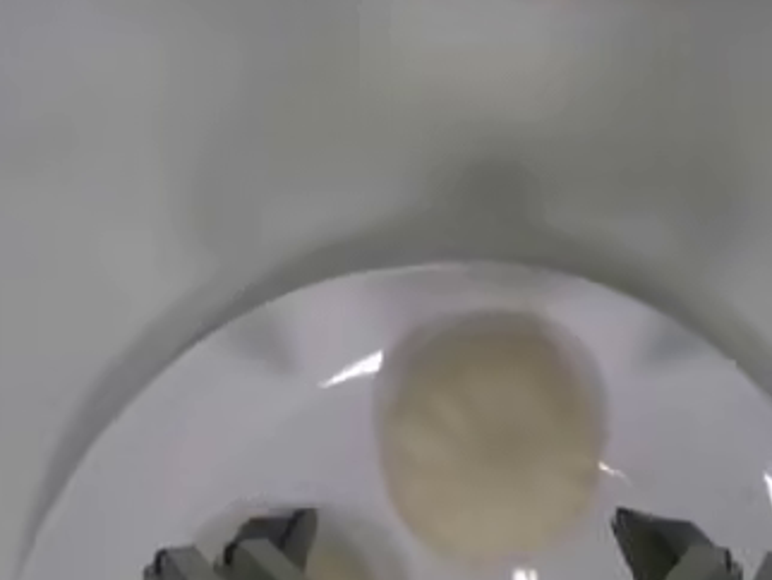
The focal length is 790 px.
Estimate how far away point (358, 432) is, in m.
0.293
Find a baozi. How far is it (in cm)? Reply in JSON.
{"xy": [492, 435], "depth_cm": 29.7}
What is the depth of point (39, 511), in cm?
29.2
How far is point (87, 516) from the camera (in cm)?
27.4
